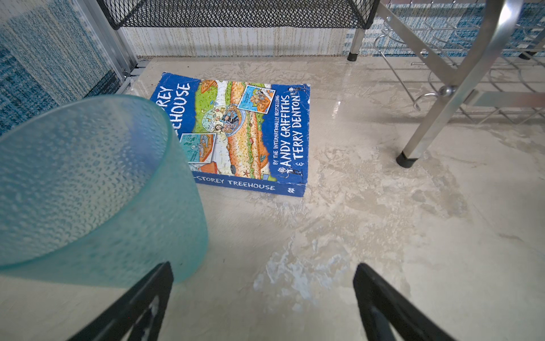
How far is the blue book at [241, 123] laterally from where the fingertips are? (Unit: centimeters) That's 2.0 cm left.
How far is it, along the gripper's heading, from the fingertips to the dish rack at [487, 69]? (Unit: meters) 0.089 m more.
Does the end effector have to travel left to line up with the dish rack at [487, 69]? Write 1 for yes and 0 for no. 0
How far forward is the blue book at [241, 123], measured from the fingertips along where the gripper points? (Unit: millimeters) Roughly 149 mm.
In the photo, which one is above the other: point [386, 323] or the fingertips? In the photo, the fingertips are above point [386, 323].
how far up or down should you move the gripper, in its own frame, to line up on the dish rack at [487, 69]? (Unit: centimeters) Go 8.4 cm up.
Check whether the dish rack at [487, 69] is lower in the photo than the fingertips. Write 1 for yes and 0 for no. 0.
